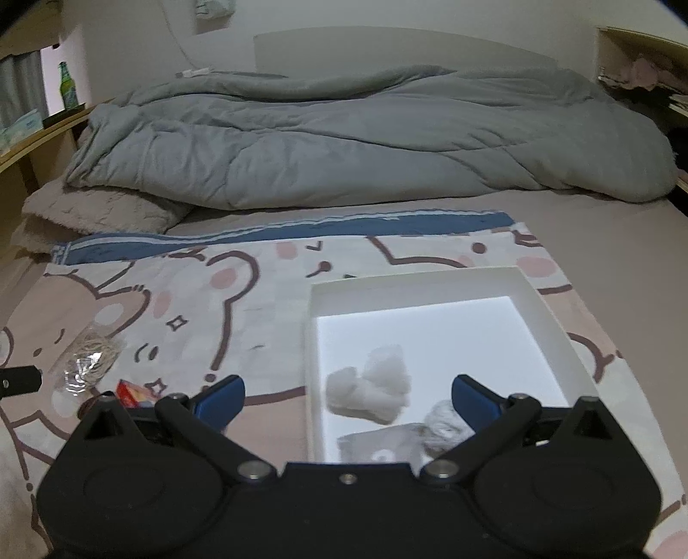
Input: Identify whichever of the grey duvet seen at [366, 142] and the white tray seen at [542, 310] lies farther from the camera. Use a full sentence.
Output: Seen from the camera, of the grey duvet seen at [366, 142] and the white tray seen at [542, 310] the further one is the grey duvet.
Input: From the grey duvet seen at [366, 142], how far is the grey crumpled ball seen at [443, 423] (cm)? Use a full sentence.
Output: The grey duvet seen at [366, 142] and the grey crumpled ball seen at [443, 423] sit about 57.9 cm from each other.
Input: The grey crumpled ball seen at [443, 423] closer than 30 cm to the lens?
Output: yes
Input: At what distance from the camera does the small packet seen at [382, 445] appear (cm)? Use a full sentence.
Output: The distance between the lens and the small packet seen at [382, 445] is 25.4 cm.
